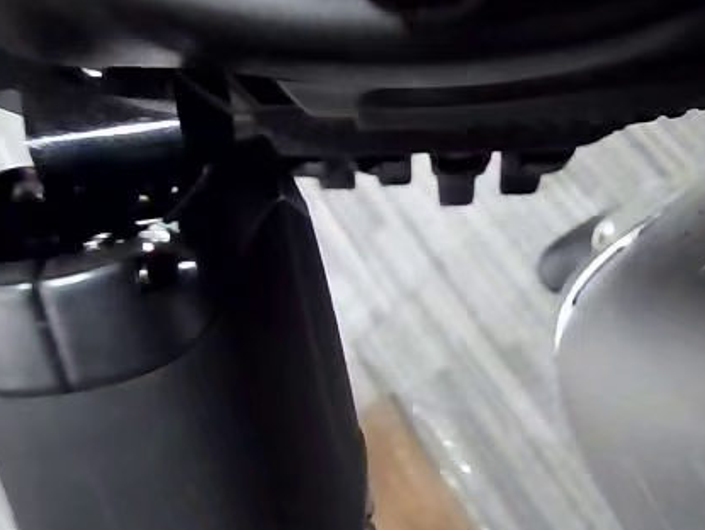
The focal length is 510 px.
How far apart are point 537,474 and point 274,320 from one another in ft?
2.347

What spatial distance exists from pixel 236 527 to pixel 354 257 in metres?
0.688

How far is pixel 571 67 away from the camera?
60 mm

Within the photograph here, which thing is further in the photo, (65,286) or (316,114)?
(316,114)

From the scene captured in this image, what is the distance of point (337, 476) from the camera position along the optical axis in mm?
76

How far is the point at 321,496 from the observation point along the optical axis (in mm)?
73

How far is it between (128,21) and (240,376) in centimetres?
4.1

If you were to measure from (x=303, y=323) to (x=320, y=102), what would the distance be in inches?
1.15

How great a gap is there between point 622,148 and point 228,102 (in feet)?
2.010

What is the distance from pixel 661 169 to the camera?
562 mm

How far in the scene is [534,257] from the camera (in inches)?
24.87

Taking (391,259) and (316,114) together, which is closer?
(316,114)

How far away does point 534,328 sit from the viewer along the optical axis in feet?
2.124

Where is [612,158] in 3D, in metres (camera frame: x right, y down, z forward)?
(0.299, -0.122, 0.579)

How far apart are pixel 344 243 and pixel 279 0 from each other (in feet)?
2.293

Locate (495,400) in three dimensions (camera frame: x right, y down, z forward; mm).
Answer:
(190, 178, 689)

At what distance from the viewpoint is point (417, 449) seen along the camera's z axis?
2.401 ft

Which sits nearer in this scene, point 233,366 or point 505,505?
point 233,366

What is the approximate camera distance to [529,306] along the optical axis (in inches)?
25.38

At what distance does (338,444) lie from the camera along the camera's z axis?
0.077m

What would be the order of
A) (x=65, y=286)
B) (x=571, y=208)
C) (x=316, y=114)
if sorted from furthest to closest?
(x=571, y=208)
(x=316, y=114)
(x=65, y=286)

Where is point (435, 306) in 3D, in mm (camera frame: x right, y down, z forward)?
(114, 57, 704)

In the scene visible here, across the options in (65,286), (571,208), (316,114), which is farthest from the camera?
(571,208)
